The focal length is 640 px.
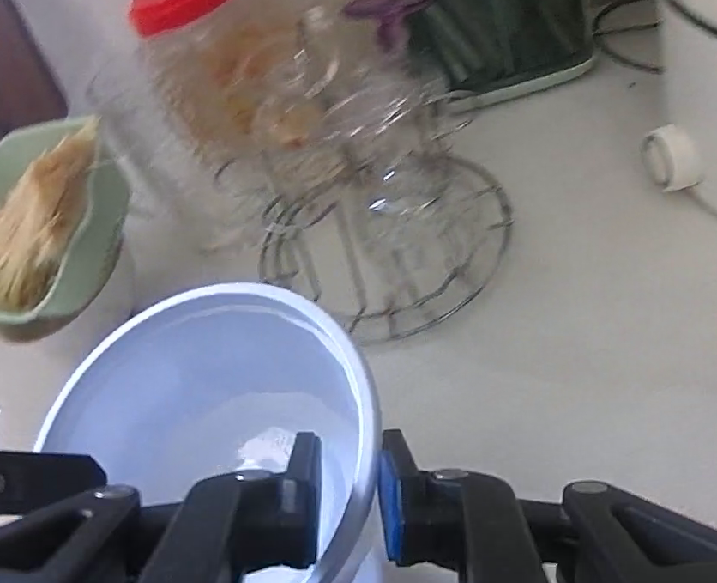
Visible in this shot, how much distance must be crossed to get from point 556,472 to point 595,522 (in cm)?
22.7

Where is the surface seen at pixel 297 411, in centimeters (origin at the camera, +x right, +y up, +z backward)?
(-1.8, -3.5, -18.4)

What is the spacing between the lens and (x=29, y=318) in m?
0.332

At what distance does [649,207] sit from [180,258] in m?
0.338

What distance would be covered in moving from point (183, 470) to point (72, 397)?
0.042 metres

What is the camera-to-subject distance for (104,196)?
36.2 cm

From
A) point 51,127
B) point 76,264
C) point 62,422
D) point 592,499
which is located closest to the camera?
point 592,499

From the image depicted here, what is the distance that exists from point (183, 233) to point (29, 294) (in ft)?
0.406

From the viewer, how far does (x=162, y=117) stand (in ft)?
1.317

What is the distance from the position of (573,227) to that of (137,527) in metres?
0.345

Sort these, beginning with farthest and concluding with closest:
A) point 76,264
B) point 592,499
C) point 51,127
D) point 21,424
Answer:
point 21,424 → point 51,127 → point 76,264 → point 592,499

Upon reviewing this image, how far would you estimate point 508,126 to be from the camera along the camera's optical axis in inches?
17.95

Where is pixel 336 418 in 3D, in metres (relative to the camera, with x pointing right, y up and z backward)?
(-0.006, -0.035, -0.175)

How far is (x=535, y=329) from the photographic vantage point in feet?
1.129

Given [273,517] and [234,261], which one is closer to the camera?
[273,517]

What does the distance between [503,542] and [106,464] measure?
0.144 metres

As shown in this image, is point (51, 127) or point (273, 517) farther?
point (51, 127)

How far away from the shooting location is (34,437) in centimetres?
40.4

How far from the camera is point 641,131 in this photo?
0.414 metres

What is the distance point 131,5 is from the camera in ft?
1.411

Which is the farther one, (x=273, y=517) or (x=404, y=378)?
(x=404, y=378)

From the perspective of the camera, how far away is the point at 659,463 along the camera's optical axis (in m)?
0.275

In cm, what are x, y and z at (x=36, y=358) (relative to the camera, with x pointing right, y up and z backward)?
(-25.5, -5.3, -45.6)
